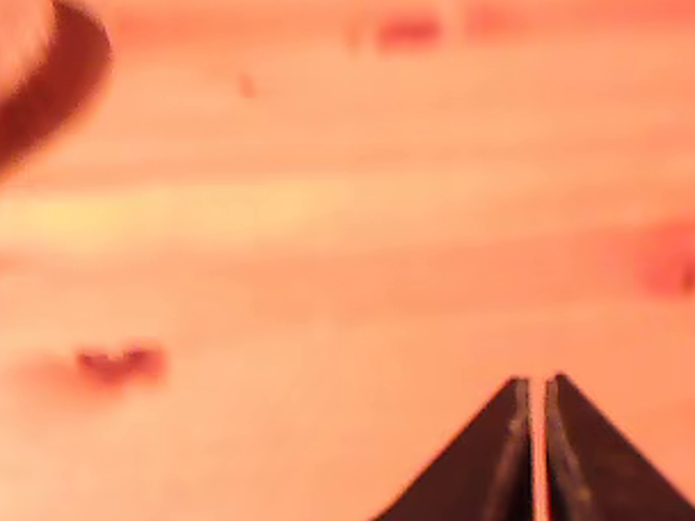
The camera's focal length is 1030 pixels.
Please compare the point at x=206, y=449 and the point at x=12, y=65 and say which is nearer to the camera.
The point at x=206, y=449 is nearer the lens.
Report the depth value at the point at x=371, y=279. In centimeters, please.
Approximately 43.7 centimetres.
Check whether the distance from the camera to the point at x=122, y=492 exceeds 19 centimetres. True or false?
true
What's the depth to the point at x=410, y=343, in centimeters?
Around 41.3 centimetres.
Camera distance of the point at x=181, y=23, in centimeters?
Maybe 57.4 centimetres.
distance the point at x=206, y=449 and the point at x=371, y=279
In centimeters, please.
Approximately 9.7 centimetres.
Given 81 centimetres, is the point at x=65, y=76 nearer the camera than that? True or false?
true
